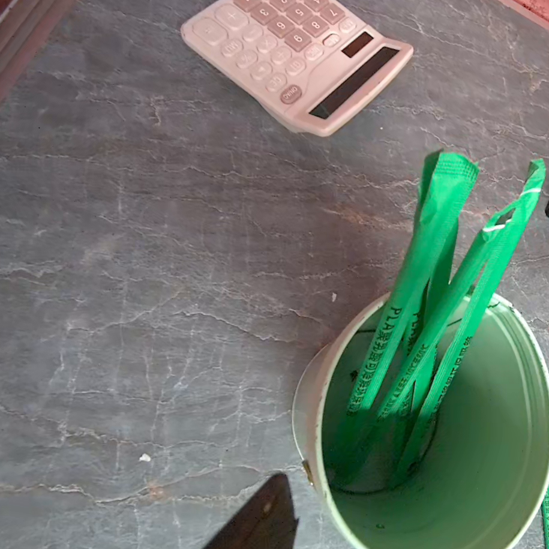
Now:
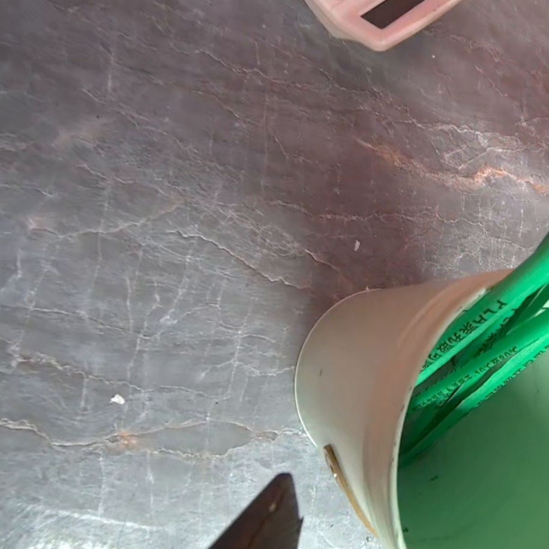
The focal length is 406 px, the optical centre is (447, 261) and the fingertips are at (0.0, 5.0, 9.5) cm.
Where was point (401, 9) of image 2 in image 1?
[341, 99]
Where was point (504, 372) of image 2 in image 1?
[442, 374]
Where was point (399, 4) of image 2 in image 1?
[339, 96]
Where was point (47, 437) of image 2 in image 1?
[91, 496]
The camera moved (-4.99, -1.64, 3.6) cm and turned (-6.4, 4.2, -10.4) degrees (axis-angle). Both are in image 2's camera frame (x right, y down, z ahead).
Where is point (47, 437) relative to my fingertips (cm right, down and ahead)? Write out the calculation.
Same point in image 1: (91, 496)
Lens distortion: small, but non-square pixels can throw off triangulation
Estimated depth ≈ 18.7 cm
Right of the camera ≈ -18.5 cm
Down from the camera ≈ 7.6 cm
Offset = (right, down, depth) - fingertips = (-18.5, 7.6, 18.7) - (0.0, 5.0, 9.5) = (-18.5, 2.6, 9.2) cm
If I closed now, would that point be between the fingertips? no
